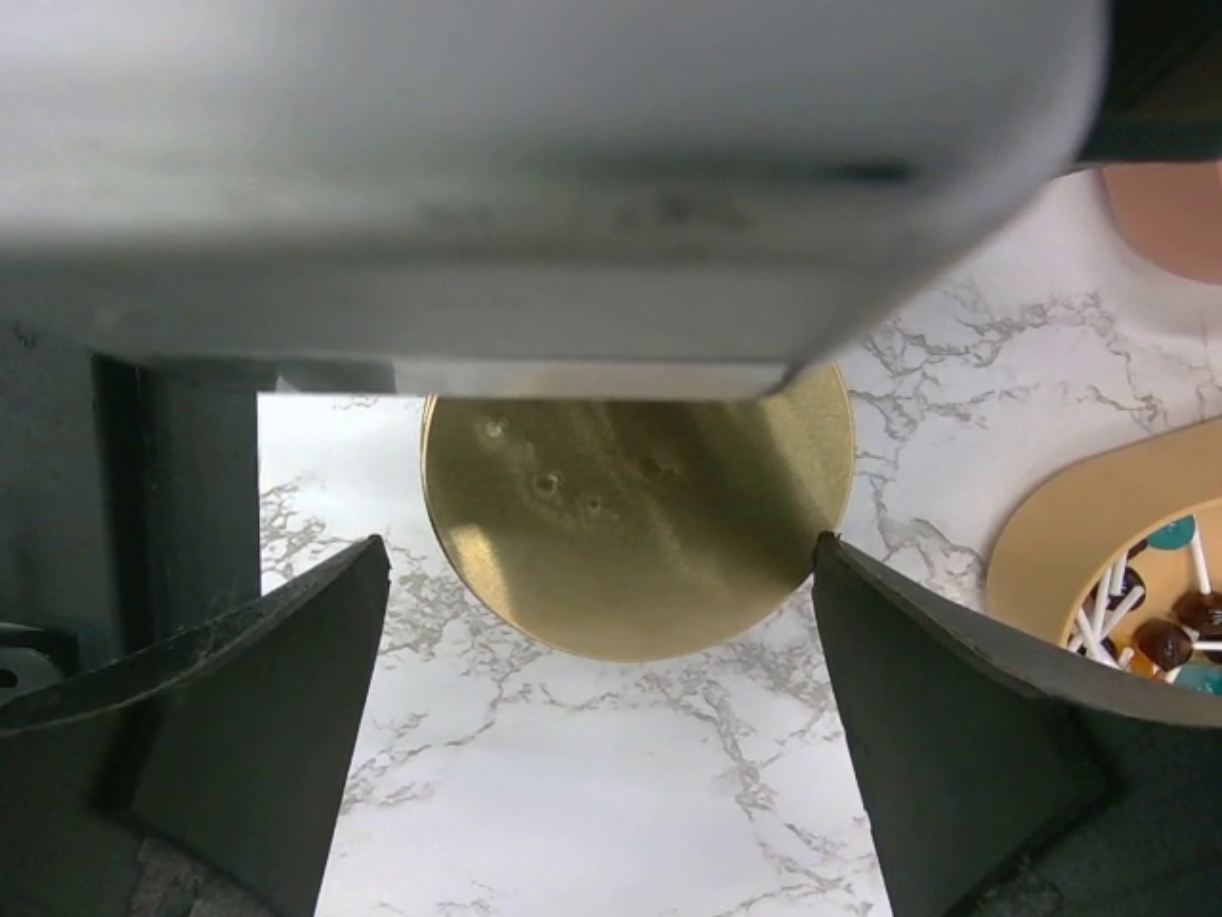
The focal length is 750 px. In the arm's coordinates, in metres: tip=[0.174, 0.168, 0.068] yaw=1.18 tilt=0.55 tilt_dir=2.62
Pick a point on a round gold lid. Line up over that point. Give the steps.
Round gold lid: pixel (625, 530)
Spot straight below the gripper: (598, 564)
Error right in the image ≈ 0.005 m
Error up in the image ≈ 0.010 m
Image right, in the arm's axes = (cos(yaw), sin(yaw)) = (cos(1.18), sin(1.18)) = (0.381, 0.925)
Image up, in the arm's axes = (-sin(yaw), cos(yaw)) = (-0.925, 0.381)
Move = error right × image right + error up × image up = 0.005 × (0.381, 0.925) + 0.010 × (-0.925, 0.381) = (-0.007, 0.008) m
Target = tip + move = (0.174, 0.168) + (-0.007, 0.008) = (0.167, 0.176) m
Distance to move = √((-0.007)² + 0.008²) = 0.011 m
Lined up before the move (within 0.02 m)? 0.011 < 0.02, so yes
